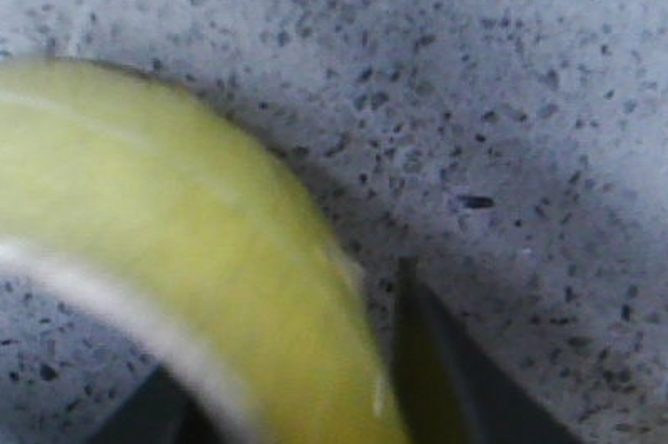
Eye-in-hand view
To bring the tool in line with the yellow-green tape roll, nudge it left.
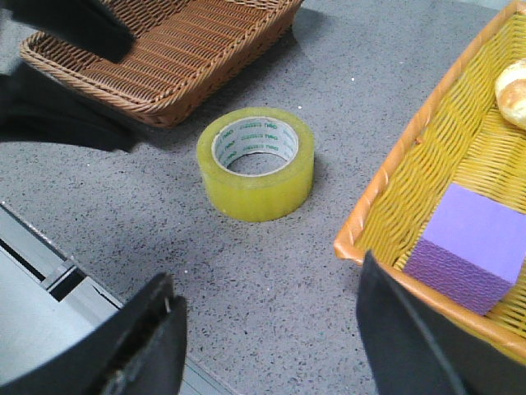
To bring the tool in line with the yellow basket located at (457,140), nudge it right.
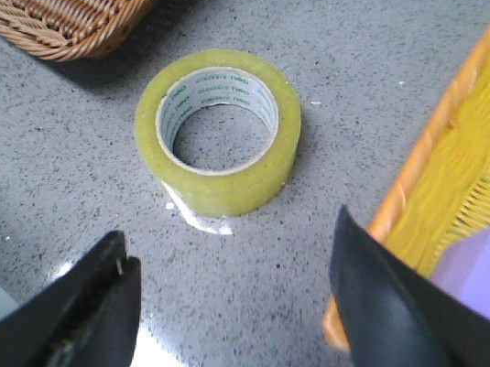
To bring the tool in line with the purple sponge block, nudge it right.
